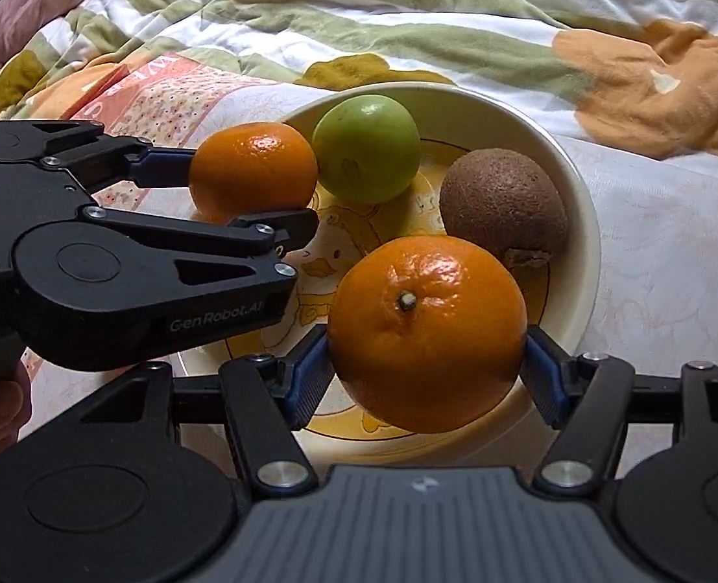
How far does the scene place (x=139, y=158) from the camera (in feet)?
0.625

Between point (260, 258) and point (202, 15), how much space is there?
0.910 meters

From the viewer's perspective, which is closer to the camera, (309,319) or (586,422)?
(586,422)

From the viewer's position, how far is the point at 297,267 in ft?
0.805

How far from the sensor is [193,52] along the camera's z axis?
78.6 cm

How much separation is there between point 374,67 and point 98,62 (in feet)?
2.149

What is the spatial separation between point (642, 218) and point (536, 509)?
7.96 inches

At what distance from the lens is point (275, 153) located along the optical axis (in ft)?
0.652

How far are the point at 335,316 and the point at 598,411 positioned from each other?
2.89 inches

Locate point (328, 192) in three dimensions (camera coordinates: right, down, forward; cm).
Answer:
(-1.6, -4.9, 23.9)

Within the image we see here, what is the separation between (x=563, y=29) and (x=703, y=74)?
0.623 feet

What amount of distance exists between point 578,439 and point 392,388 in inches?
2.19

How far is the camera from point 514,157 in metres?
0.192

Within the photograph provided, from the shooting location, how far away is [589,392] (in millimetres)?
80

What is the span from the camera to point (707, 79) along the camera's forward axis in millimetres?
403

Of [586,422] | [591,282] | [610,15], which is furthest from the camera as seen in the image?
[610,15]

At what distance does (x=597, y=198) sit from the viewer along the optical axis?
22.0 cm

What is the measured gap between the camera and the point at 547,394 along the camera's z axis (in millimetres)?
100

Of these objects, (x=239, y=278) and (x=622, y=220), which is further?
(x=622, y=220)

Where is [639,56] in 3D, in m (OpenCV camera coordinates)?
(0.332, -0.274, 0.456)

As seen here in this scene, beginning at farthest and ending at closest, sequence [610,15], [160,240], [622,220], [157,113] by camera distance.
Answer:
[610,15] → [157,113] → [622,220] → [160,240]

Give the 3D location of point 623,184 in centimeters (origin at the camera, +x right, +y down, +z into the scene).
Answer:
(13.7, -5.3, 22.0)
